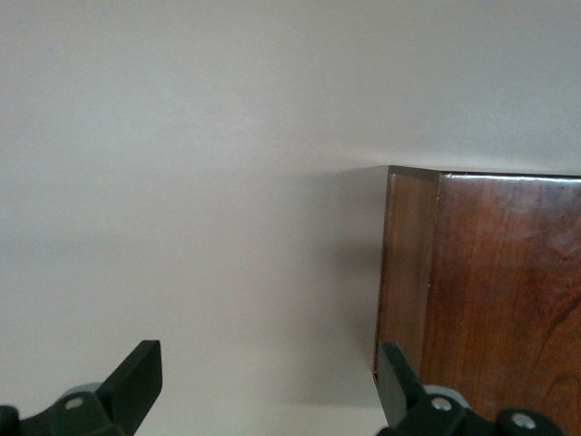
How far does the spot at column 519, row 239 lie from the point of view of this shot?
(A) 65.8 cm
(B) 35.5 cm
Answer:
(B) 35.5 cm
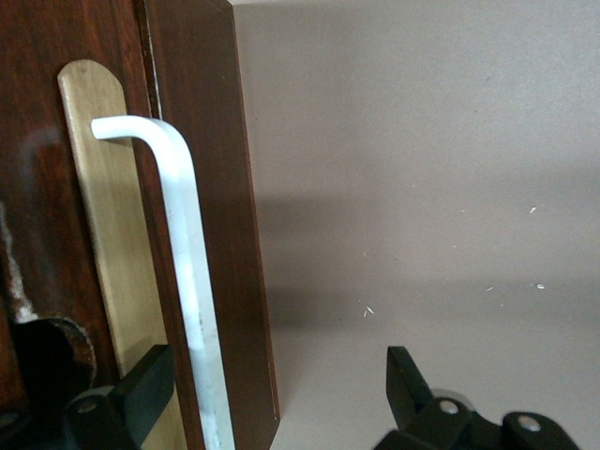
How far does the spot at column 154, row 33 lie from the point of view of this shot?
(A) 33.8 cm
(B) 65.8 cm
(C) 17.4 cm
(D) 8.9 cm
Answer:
(C) 17.4 cm
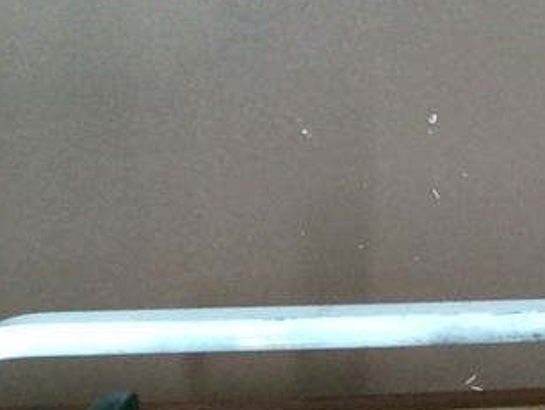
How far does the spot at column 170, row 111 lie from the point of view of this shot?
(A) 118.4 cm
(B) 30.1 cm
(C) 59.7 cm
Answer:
(B) 30.1 cm
